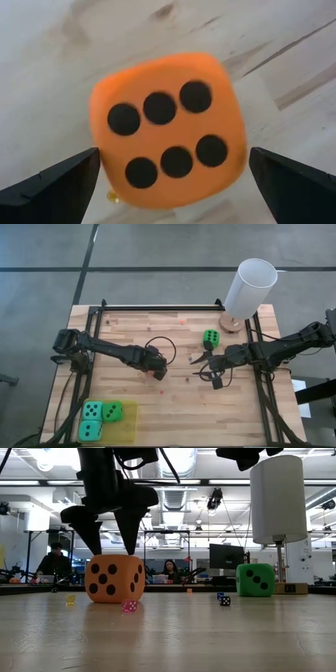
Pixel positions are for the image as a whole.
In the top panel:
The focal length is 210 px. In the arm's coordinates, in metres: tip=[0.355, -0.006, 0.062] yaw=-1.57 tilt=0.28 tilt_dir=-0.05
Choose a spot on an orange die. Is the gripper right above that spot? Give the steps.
Orange die: pixel (167, 130)
Spot straight below the gripper: (176, 154)
Gap right in the image ≈ -0.005 m
Gap up in the image ≈ 0.014 m
Image right, in the arm's axes = (cos(yaw), sin(yaw)) = (cos(-1.57), sin(-1.57)) = (0.001, -1.000)
Image up, in the arm's axes = (-sin(yaw), cos(yaw)) = (1.000, 0.001)
Move = gap right × image right + gap up × image up = -0.005 × (0.001, -1.000) + 0.014 × (1.000, 0.001) = (0.014, 0.005) m
Goal = tip + move = (0.355, -0.006) + (0.014, 0.005) = (0.369, -0.001) m
Distance to move = √(0.014² + 0.005²) = 0.015 m
Lined up (within 0.02 m)? 0.015 < 0.02, so yes
